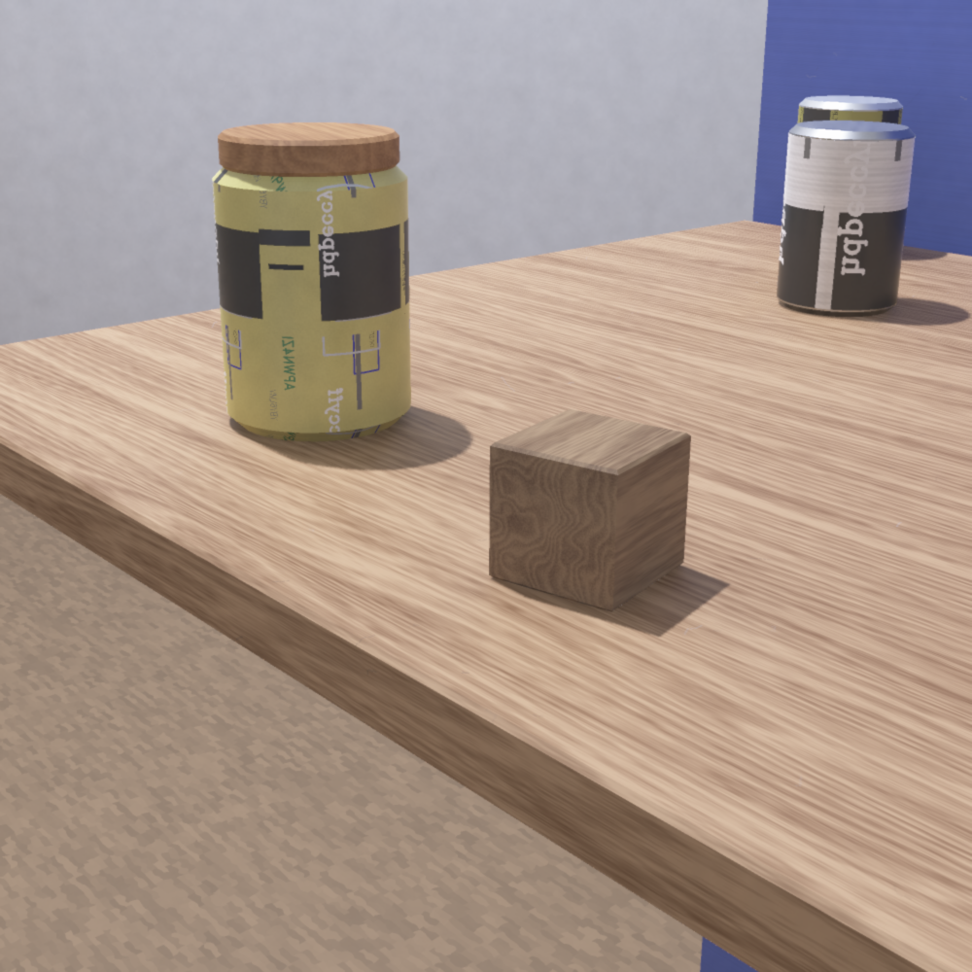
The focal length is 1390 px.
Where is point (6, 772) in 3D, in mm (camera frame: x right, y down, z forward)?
(-700, 418, 2035)

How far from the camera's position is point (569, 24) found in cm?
362.7

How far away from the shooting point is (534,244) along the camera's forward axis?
3.834 metres

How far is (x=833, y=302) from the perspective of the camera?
844 mm

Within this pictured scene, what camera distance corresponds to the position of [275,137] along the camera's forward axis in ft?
1.912

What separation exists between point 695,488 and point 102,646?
2.016 m

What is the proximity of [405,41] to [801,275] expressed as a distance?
120.23 inches

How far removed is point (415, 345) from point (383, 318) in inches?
6.72

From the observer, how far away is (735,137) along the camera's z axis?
144.67 inches

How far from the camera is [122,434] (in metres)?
0.626

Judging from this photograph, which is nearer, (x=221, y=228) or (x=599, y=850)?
(x=599, y=850)

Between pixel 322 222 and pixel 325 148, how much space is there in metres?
0.030

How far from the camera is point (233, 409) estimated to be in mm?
627

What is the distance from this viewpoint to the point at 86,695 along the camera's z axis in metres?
2.252

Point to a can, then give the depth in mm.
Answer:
[844, 217], 825 mm

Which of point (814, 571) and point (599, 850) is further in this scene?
point (814, 571)

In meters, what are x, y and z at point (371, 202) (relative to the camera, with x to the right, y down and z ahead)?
(-0.048, -0.119, 0.588)

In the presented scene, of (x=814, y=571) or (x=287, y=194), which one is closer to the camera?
(x=814, y=571)
